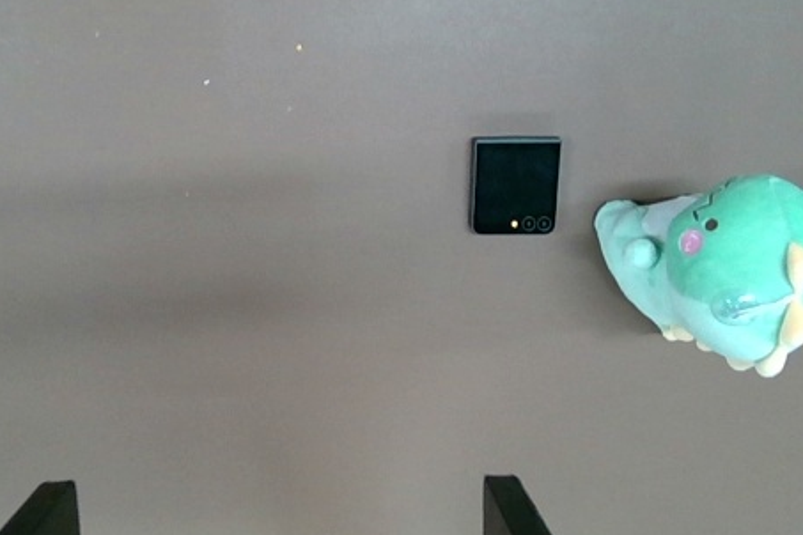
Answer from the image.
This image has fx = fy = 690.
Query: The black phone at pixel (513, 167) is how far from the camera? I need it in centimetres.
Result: The depth is 57.7cm.
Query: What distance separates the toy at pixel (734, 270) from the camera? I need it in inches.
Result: The toy at pixel (734, 270) sits about 17.0in away.
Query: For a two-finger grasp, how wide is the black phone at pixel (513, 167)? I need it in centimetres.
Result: It's about 7.2cm across.
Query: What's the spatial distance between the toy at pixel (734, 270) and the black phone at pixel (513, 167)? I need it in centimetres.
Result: 19.4cm or so.
